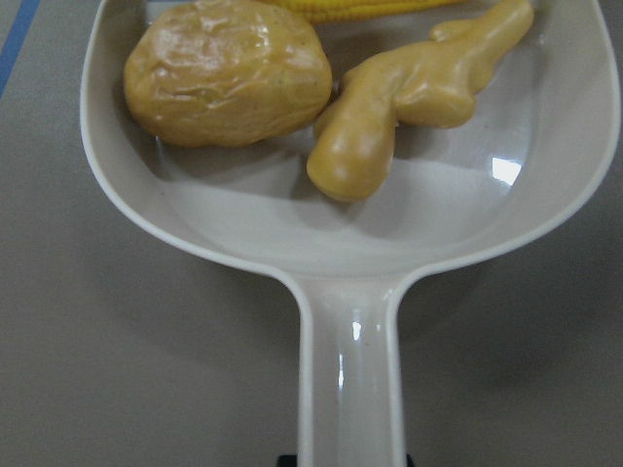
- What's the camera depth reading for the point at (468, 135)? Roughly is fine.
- I'd estimate 22 centimetres.
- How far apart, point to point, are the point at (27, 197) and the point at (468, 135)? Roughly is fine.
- That's roughly 22 centimetres.
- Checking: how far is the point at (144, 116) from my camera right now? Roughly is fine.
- 20 centimetres.
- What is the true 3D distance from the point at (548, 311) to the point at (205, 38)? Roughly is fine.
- Around 19 centimetres.
